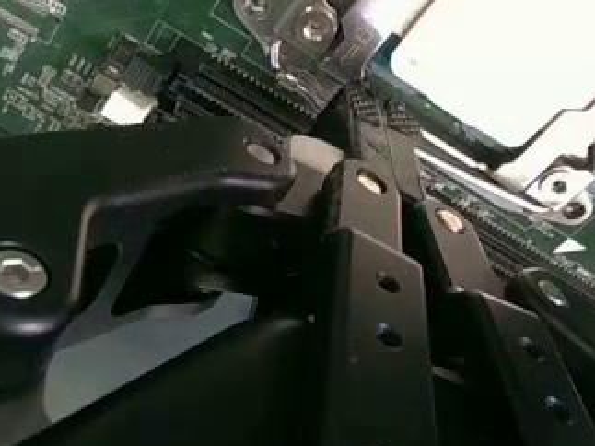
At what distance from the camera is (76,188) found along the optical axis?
0.09m

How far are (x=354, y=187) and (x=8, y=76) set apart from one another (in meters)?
0.10

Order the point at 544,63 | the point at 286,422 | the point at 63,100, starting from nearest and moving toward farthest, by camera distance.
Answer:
1. the point at 286,422
2. the point at 544,63
3. the point at 63,100

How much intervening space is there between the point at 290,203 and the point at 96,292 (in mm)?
34

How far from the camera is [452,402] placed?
89 mm

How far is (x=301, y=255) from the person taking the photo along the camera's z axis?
11.2 centimetres

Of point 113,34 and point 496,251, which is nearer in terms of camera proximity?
point 113,34

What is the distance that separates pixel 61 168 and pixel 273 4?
80mm

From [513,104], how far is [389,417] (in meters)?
0.10

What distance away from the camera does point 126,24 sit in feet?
0.52

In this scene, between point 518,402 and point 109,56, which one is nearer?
point 518,402

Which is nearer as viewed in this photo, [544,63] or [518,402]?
[518,402]

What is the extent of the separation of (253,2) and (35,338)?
4.12 inches

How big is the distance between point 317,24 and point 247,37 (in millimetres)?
18

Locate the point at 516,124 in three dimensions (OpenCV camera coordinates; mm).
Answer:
(49, -22, 160)

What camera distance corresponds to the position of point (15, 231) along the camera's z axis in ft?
0.25

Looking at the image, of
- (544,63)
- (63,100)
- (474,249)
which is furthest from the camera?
(63,100)

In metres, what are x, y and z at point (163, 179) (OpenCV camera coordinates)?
(-0.017, -0.006, 0.094)

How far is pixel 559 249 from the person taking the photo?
191mm

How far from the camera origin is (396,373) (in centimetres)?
7.8

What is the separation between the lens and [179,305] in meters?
0.11

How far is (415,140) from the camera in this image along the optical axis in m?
0.15

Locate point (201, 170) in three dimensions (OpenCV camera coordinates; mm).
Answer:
(-13, -7, 100)
